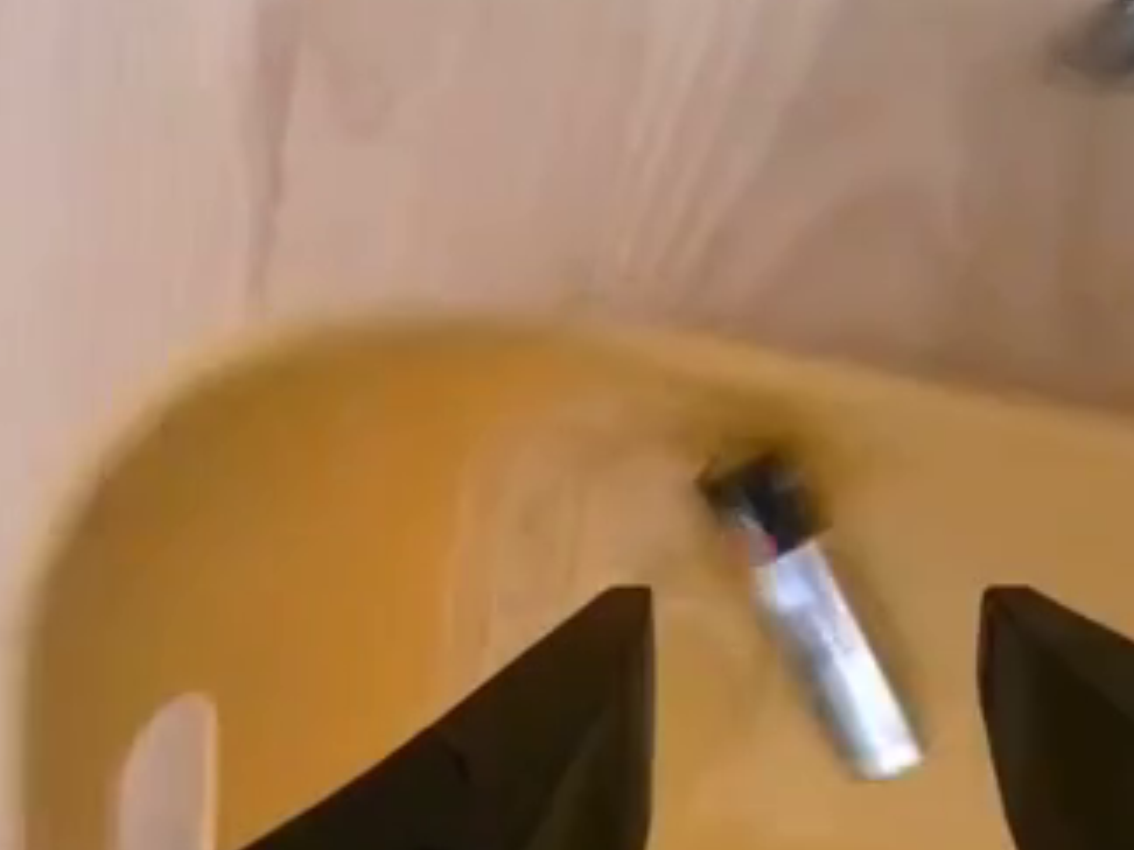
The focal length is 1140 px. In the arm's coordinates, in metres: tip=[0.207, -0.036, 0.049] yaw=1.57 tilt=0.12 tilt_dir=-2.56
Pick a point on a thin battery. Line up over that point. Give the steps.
Thin battery: at (757, 487)
Spot straight below the gripper: (827, 478)
Offset right in the image ≈ -0.010 m
Offset up in the image ≈ -0.001 m
Image right, in the arm's axes = (cos(yaw), sin(yaw)) = (cos(1.57), sin(1.57)) = (0.001, 1.000)
Image up, in the arm's axes = (-sin(yaw), cos(yaw)) = (-1.000, 0.001)
Move = offset right × image right + offset up × image up = -0.010 × (0.001, 1.000) + (-0.001) × (-1.000, 0.001) = (0.001, -0.010) m
Target = tip + move = (0.207, -0.036) + (0.001, -0.010) = (0.208, -0.046) m
Distance to move = √(0.001² + (-0.010)²) = 0.010 m
Lined up to begin with (within 0.02 m)? 0.010 < 0.02, so yes
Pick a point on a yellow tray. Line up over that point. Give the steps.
Yellow tray: at (407, 484)
Spot straight below the gripper: (827, 478)
Offset right in the image ≈ -0.045 m
Offset up in the image ≈ 0.012 m
Image right, in the arm's axes = (cos(yaw), sin(yaw)) = (cos(1.57), sin(1.57)) = (0.001, 1.000)
Image up, in the arm's axes = (-sin(yaw), cos(yaw)) = (-1.000, 0.001)
Move = offset right × image right + offset up × image up = -0.045 × (0.001, 1.000) + 0.012 × (-1.000, 0.001) = (-0.012, -0.045) m
Target = tip + move = (0.207, -0.036) + (-0.012, -0.045) = (0.195, -0.081) m
Distance to move = √((-0.012)² + (-0.045)²) = 0.047 m
Lined up to begin with (within 0.02 m)? 0.047 ≥ 0.02, so no
